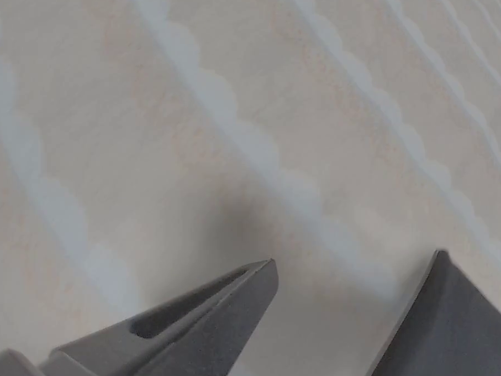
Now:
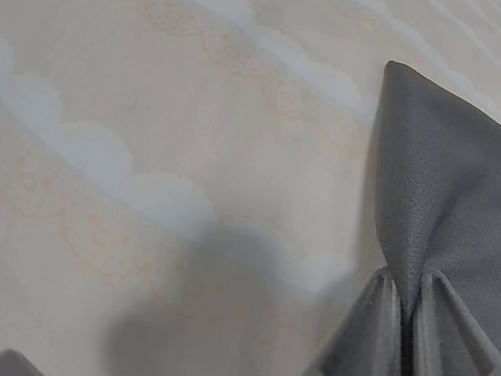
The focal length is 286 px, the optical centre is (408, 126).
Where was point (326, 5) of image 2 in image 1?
[393, 181]
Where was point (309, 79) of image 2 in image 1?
[358, 274]
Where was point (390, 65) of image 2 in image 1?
[433, 252]
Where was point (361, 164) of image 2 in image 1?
[379, 352]
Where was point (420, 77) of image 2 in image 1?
[457, 274]
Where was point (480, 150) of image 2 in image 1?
[485, 341]
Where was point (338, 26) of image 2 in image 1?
[398, 207]
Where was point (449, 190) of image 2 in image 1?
out of view
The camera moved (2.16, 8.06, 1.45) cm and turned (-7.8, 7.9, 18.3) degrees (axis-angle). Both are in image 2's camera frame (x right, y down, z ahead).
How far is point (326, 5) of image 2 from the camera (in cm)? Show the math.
In image 1: (393, 181)
Lens distortion: too large to triangulate
Depth by eye ≈ 14.7 cm
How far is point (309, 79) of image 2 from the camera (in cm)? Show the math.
In image 1: (358, 274)
Lens distortion: too large to triangulate
Depth by eye ≈ 12.0 cm
